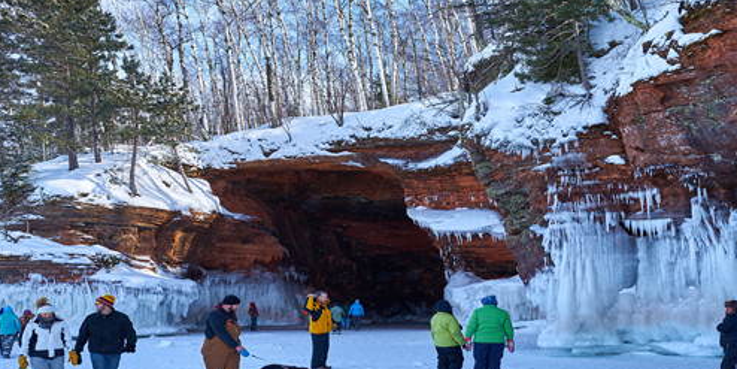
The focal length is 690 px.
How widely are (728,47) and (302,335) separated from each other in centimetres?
1537

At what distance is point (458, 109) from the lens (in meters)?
23.2

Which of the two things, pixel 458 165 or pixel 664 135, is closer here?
pixel 664 135

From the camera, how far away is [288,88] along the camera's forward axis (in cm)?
3520

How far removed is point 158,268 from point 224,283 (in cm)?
345

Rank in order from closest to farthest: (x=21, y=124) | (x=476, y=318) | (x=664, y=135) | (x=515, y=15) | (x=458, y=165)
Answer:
(x=476, y=318), (x=664, y=135), (x=515, y=15), (x=458, y=165), (x=21, y=124)

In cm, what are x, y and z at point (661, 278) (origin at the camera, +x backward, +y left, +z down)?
(-1592, -682, 218)

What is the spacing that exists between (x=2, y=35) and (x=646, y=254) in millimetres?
27761

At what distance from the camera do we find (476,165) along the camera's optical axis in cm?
1956

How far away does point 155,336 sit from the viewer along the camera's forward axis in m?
24.7

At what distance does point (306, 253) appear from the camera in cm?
3268

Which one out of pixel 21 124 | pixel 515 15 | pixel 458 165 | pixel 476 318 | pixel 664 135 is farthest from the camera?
pixel 21 124

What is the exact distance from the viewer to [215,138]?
2867 cm

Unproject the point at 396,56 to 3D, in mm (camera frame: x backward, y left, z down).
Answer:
(-28065, -1135, -5252)

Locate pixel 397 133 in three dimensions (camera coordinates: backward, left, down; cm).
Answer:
(-2417, -103, -179)

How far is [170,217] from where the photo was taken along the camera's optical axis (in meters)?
26.4

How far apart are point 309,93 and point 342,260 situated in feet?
36.0

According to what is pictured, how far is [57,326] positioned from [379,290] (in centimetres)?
2860

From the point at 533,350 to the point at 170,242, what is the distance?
16030 mm

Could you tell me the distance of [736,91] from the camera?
13756mm

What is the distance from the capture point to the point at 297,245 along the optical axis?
32.2 meters

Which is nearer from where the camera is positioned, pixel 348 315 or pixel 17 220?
pixel 17 220

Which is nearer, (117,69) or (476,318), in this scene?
(476,318)
